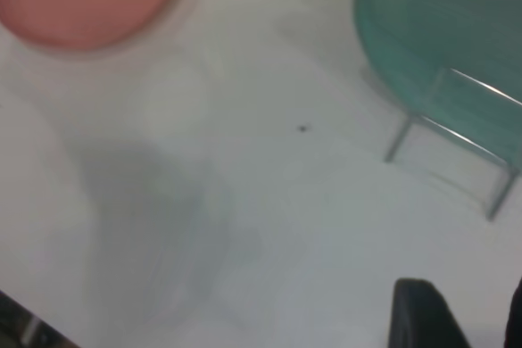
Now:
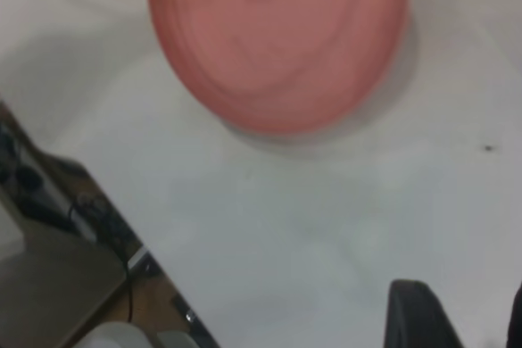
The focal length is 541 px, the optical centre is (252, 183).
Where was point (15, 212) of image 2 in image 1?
out of view
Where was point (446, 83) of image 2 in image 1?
[256, 84]
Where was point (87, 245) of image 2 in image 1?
out of view
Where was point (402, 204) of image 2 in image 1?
[248, 195]
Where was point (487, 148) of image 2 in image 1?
[302, 129]
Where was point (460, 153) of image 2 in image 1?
[283, 139]
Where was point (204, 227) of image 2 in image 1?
[78, 268]
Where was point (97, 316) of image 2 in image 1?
out of view
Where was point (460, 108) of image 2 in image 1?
[273, 102]
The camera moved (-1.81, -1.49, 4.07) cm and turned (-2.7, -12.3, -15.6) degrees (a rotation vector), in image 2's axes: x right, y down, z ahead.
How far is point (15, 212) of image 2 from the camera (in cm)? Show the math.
Same point in image 1: out of view, so can't triangulate
Depth by eye ≈ 128.3 cm
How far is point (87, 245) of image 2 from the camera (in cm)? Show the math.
Same point in image 1: out of view, so can't triangulate
Depth by eye ≈ 140.3 cm
